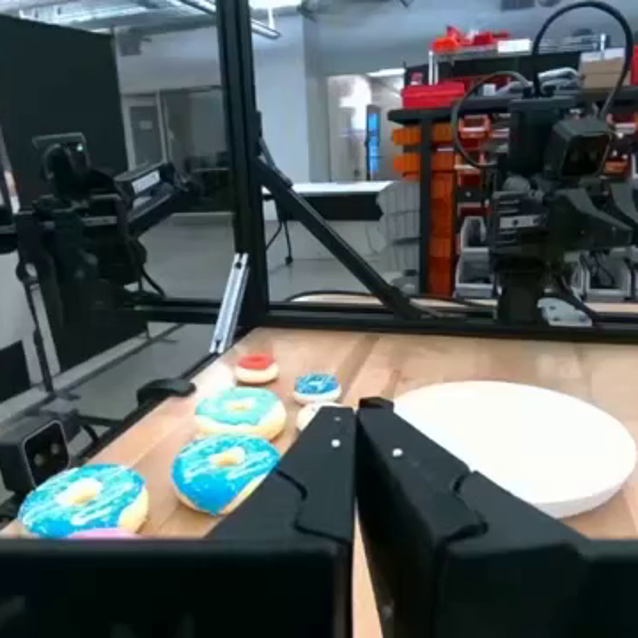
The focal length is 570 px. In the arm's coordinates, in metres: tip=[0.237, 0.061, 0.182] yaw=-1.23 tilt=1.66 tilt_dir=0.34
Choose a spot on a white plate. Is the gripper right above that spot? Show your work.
White plate: pixel (529, 435)
Going straight down, the gripper lands: below the picture
Gap right in the picture ≈ 0.171 m
Gap up in the picture ≈ 0.335 m
Picture right, in the arm's axes = (cos(yaw), sin(yaw)) = (cos(-1.23), sin(-1.23)) = (0.334, -0.942)
Picture up, in the arm's axes = (-sin(yaw), cos(yaw)) = (0.942, 0.334)
Move = gap right × picture right + gap up × picture up = 0.171 × (0.334, -0.942) + 0.335 × (0.942, 0.334) = (0.373, -0.049) m
New position = tip + move = (0.237, 0.061) + (0.373, -0.049) = (0.610, 0.012) m
Distance to move = √(0.373² + (-0.049)²) = 0.376 m
Lined up (within 0.02 m)? 0.376 ≥ 0.02, so no
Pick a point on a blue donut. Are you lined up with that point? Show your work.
Blue donut: pixel (213, 479)
Going straight down, the gripper lands: below the picture
Gap right in the picture ≈ -0.082 m
Gap up in the picture ≈ 0.262 m
Picture right, in the arm's axes = (cos(yaw), sin(yaw)) = (cos(-1.23), sin(-1.23)) = (0.334, -0.942)
Picture up, in the arm's axes = (-sin(yaw), cos(yaw)) = (0.942, 0.334)
Move = gap right × picture right + gap up × picture up = -0.082 × (0.334, -0.942) + 0.262 × (0.942, 0.334) = (0.219, 0.165) m
New position = tip + move = (0.237, 0.061) + (0.219, 0.165) = (0.456, 0.226) m
Distance to move = √(0.219² + 0.165²) = 0.274 m
Lined up (within 0.02 m)? 0.274 ≥ 0.02, so no
